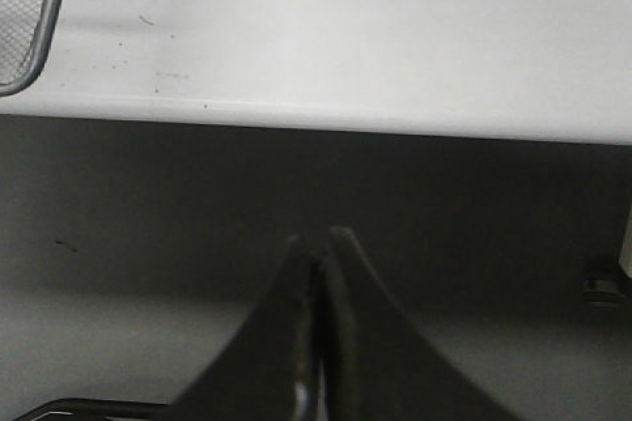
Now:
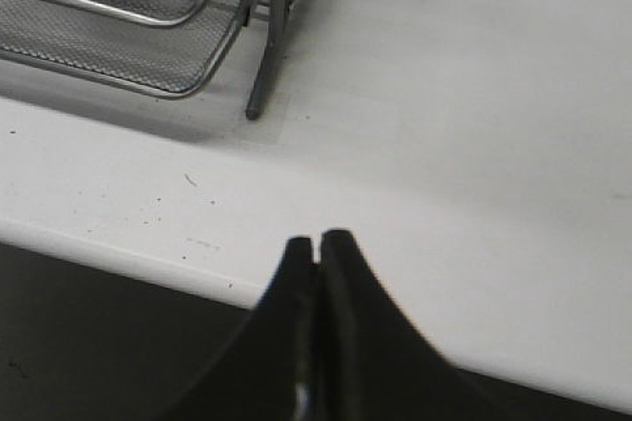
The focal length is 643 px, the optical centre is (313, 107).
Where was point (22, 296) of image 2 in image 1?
[51, 183]
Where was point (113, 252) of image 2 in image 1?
[89, 100]
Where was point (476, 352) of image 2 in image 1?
[440, 116]
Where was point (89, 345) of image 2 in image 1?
[124, 213]
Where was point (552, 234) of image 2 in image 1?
out of view
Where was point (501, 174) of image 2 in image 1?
out of view
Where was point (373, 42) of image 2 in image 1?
out of view
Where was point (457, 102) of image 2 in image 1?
out of view
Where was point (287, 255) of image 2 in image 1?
on the gripper
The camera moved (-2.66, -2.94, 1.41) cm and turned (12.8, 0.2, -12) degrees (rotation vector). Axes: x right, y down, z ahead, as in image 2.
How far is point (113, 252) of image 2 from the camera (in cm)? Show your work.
Match in image 1: (89, 100)
Lens distortion: small
Corrected for the turn = (89, 100) rotated by (-12.8, -0.2, 12) degrees = (74, 197)
Shift in y = 197 − 252 = -55 px
Pixels from centre = 197 − 107 = 90 px
Depth = (focal length × move down − pixels from centre × move ahead) ÷ shift = (643 × (-2.94) − 90 × 1.41) ÷ (-55) = (-1890.42 − 126.9) ÷ (-55) = -2017.32 ÷ (-55) = 36.7 cm
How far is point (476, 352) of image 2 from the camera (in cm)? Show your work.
Match in image 1: (440, 116)
Lens distortion: small
Corrected for the turn = (440, 116) rotated by (-12.8, -0.2, 12) degrees = (422, 289)
Shift in y = 289 − 352 = -63 px
Pixels from centre = 289 − 107 = 182 px
Depth = (focal length × move down − pixels from centre × move ahead) ÷ shift = (643 × (-2.94) − 182 × 1.41) ÷ (-63) = (-1890.42 − 256.62) ÷ (-63) = -2147.04 ÷ (-63) = 34.1 cm
